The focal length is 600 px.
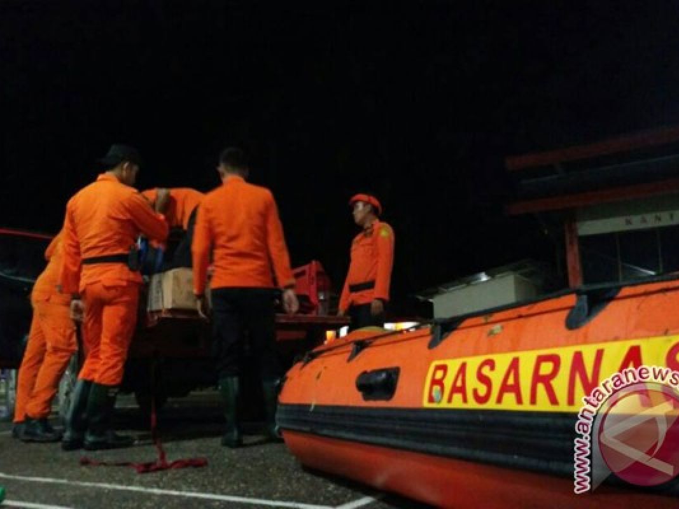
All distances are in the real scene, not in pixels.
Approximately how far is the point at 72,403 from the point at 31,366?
3.32 ft

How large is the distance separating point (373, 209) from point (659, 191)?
7.37 m

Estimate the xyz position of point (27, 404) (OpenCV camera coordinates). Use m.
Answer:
(-2.33, 1.12, 4.44)

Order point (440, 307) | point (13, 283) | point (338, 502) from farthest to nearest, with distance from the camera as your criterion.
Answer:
point (440, 307), point (13, 283), point (338, 502)

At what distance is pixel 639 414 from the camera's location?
1325 mm

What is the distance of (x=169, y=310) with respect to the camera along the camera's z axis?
3973 millimetres

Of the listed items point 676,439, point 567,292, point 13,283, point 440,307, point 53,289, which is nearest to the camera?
point 676,439

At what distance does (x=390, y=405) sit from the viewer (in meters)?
2.11

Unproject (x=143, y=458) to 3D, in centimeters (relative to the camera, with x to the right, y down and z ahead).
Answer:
(-115, 120, 349)

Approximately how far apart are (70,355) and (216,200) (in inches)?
69.2

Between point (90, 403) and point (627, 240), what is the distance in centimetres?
1018

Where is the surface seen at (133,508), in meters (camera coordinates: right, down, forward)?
(-0.77, 0.96, 2.24)

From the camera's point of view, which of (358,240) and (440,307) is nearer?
(358,240)

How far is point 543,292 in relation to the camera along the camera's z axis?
55.1 ft

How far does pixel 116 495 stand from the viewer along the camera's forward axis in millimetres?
2485

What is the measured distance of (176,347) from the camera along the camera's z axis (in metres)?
4.90

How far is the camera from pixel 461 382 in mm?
1840

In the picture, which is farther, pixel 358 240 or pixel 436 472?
pixel 358 240

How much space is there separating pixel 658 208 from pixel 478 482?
10.4m

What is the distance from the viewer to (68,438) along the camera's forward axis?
3.81 metres

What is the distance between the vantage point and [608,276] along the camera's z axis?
11091 mm

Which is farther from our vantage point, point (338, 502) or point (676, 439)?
point (338, 502)

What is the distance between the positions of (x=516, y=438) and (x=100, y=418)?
9.96ft
